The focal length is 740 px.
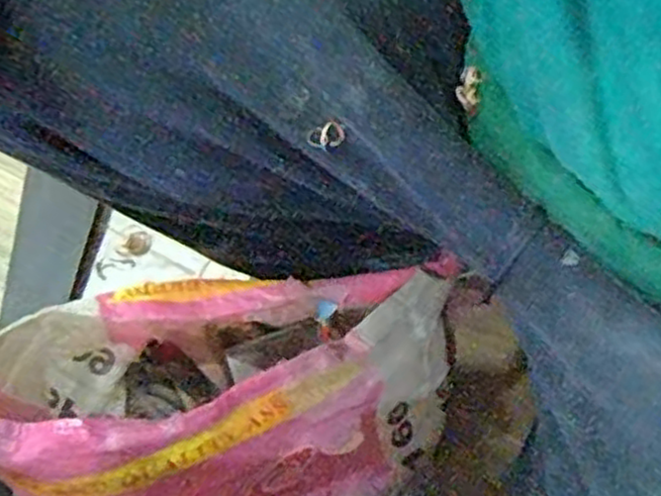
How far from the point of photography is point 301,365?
51.0 centimetres

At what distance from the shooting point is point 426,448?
2.014 feet

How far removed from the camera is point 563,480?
0.32 meters

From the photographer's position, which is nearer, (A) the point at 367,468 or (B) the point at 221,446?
(B) the point at 221,446

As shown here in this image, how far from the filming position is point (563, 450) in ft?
1.07

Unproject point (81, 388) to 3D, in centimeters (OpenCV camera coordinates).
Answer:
(-20.1, 11.6, 63.5)

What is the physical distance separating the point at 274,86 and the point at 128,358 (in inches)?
12.70

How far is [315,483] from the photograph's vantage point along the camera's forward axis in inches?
22.33

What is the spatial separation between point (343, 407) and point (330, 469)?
74mm

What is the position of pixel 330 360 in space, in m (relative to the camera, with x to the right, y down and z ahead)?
(0.002, 0.080, 0.519)

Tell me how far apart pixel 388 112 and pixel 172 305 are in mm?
235

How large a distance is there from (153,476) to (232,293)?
0.14 meters

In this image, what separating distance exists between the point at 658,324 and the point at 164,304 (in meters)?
0.34

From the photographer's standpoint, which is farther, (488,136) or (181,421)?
(181,421)

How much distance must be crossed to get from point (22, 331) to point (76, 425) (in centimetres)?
9.5

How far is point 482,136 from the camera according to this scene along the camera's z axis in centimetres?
39.9

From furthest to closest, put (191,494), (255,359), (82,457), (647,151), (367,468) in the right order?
(255,359), (367,468), (191,494), (82,457), (647,151)

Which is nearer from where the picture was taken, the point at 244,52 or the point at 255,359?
the point at 244,52

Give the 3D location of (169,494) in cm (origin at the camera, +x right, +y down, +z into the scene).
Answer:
(-10.5, 16.5, 50.5)

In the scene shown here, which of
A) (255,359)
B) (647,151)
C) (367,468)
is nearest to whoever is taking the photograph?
(647,151)

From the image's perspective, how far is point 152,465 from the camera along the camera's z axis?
1.537 feet

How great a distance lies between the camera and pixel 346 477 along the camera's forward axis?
57.6 centimetres

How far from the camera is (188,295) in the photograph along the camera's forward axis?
56.1 centimetres
